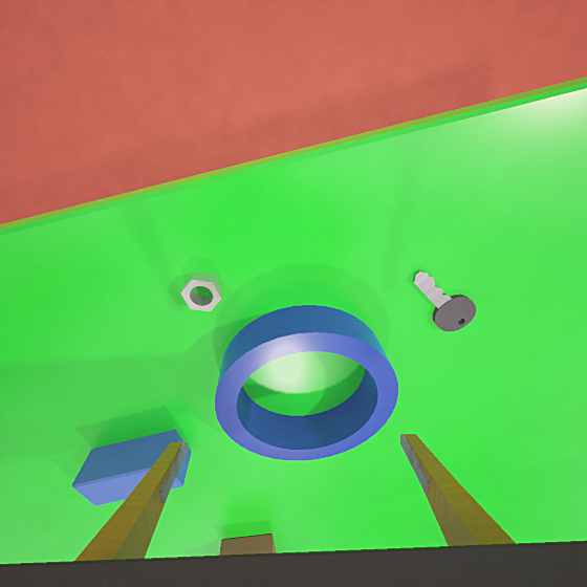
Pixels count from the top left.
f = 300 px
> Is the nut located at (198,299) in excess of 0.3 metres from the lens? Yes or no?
No
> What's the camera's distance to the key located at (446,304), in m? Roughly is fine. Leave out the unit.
0.16
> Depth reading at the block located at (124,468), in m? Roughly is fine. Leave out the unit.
0.18
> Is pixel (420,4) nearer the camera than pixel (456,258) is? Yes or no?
No
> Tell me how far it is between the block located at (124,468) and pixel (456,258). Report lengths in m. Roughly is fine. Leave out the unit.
0.22
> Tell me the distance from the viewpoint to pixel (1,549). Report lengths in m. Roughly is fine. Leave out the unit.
0.25
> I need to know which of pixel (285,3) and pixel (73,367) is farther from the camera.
pixel (285,3)
